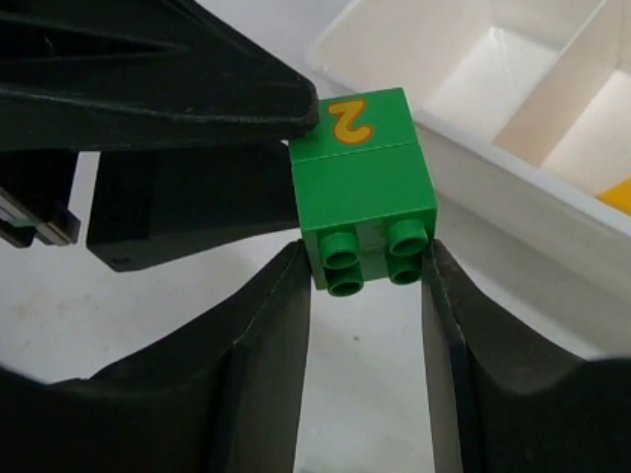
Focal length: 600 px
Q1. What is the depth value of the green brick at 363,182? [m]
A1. approx. 0.138 m

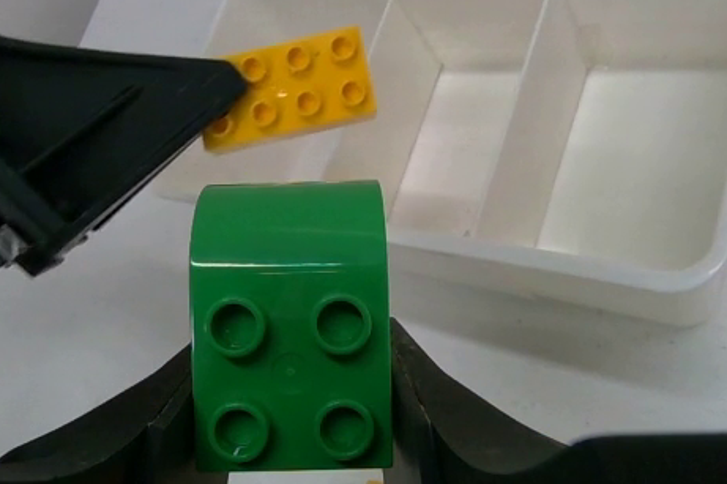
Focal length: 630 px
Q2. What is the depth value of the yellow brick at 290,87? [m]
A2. approx. 0.217 m

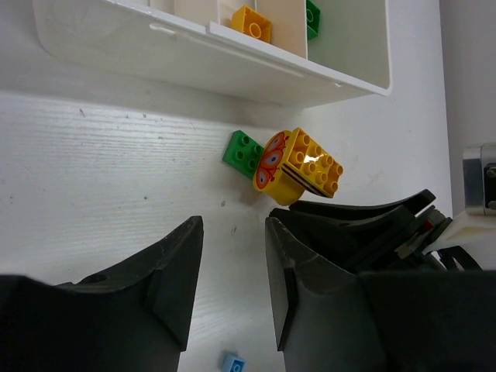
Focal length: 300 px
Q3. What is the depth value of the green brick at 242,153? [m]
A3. approx. 0.273 m

